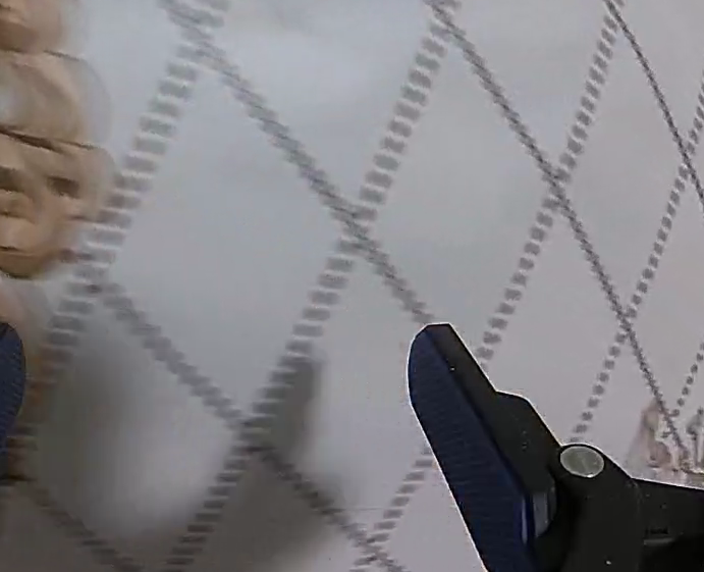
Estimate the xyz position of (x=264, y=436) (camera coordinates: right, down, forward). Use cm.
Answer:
(-2.3, 4.3, 17.4)

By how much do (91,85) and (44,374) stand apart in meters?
0.076

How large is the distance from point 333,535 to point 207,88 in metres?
0.141

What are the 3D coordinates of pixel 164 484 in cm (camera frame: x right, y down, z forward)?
(-5.0, 5.8, 16.8)

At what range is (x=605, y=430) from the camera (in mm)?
225

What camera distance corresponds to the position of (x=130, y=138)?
14.1cm

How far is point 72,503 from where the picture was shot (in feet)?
0.524

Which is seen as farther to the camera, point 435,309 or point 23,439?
point 435,309

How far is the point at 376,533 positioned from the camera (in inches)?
7.79

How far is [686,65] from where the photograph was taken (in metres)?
0.201

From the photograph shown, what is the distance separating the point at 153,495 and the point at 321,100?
0.390ft

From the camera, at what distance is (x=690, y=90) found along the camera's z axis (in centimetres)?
20.4

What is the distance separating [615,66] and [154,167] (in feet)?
0.495

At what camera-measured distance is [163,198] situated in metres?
0.147

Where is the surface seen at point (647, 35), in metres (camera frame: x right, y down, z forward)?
(0.108, -0.080, 0.191)

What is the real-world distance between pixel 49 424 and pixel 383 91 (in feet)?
0.415

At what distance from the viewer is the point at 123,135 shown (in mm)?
140

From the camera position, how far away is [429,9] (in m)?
0.160

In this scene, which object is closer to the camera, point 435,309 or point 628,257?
point 435,309

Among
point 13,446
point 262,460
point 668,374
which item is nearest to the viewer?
point 13,446

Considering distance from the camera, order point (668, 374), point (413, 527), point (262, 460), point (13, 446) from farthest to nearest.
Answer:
1. point (668, 374)
2. point (413, 527)
3. point (262, 460)
4. point (13, 446)

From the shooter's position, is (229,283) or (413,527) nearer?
(229,283)

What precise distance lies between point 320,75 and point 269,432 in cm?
9.8
